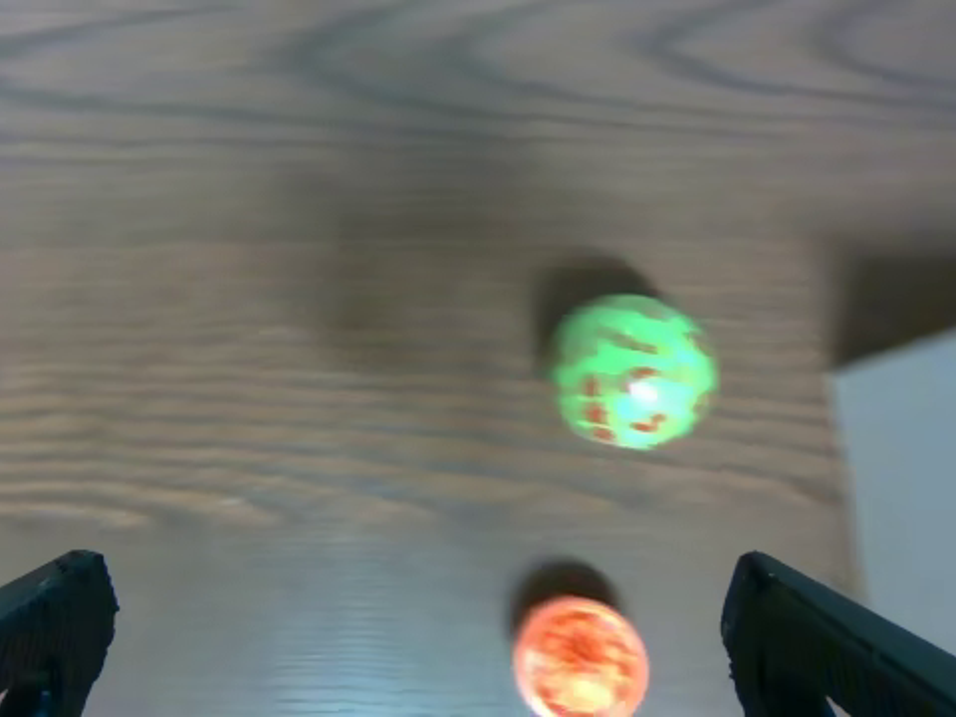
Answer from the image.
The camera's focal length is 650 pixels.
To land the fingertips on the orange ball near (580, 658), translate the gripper 7.2 centimetres to the right, 15.6 centimetres down and 11.4 centimetres forward.
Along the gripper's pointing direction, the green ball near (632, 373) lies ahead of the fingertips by 15.3 centimetres.
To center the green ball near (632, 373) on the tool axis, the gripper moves 8.7 centimetres to the right and 4.3 centimetres down.
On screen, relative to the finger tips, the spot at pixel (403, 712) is lower.
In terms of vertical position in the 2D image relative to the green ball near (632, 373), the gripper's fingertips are further down.
